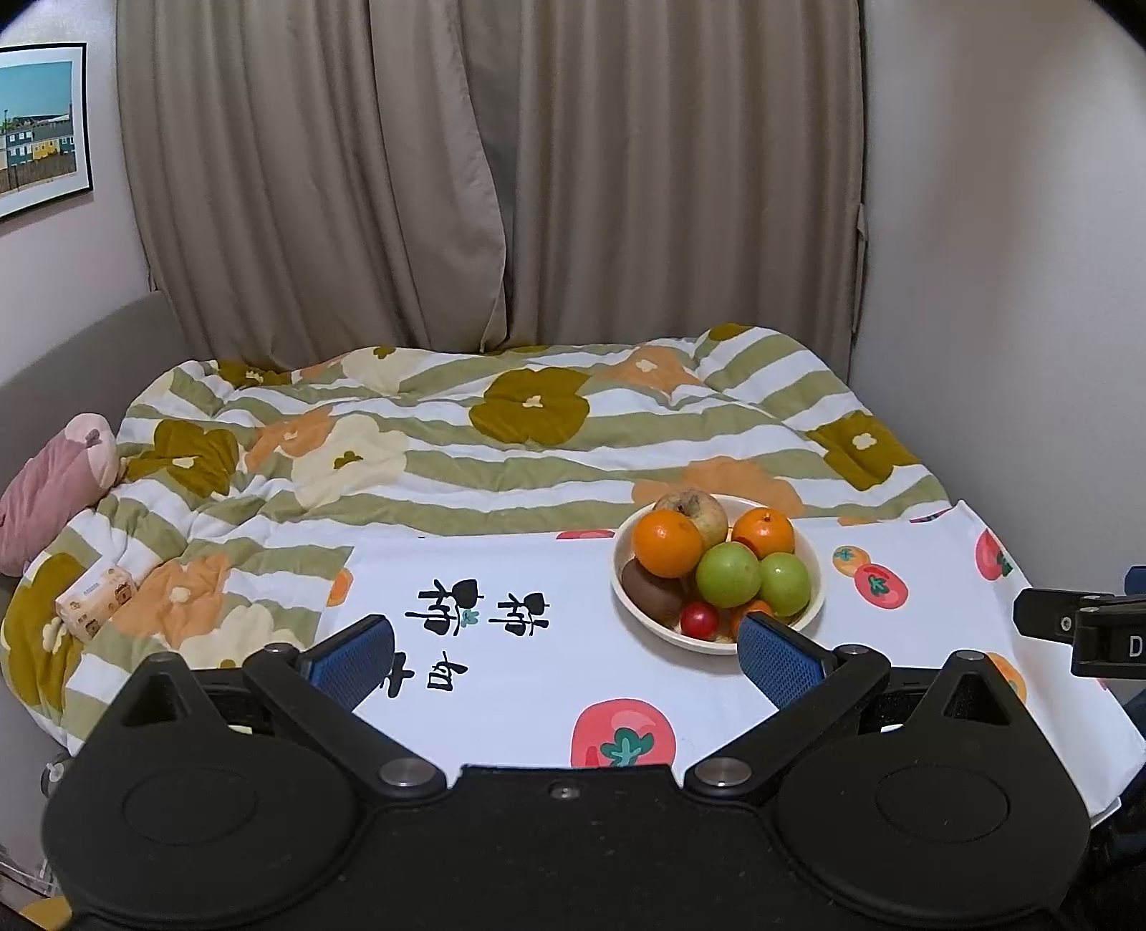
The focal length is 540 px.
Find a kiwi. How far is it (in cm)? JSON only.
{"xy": [649, 593], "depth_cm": 43.3}
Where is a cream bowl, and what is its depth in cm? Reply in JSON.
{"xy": [814, 609], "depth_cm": 40.5}
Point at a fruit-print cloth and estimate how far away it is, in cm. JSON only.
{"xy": [545, 688], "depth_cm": 40.4}
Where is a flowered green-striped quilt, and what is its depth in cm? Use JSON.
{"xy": [502, 430], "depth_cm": 108.1}
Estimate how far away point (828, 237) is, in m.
1.253
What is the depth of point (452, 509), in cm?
91.2
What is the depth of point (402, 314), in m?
1.393
